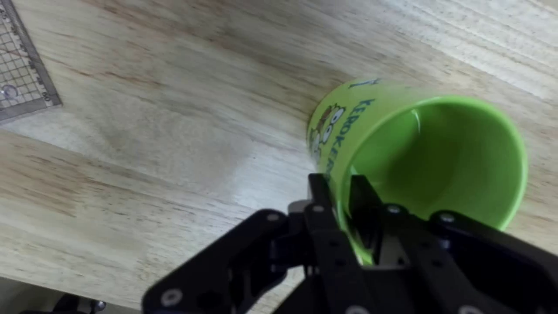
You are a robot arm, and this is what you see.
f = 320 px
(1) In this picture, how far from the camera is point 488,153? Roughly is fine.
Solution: 0.16 m
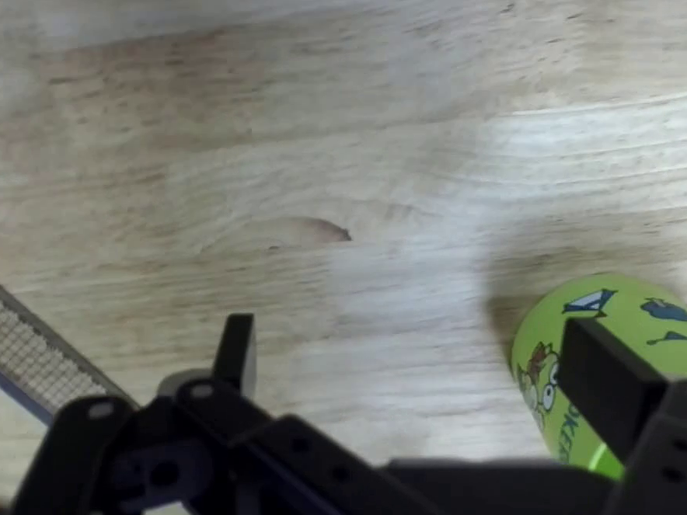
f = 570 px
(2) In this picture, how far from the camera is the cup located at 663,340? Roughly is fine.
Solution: 0.21 m
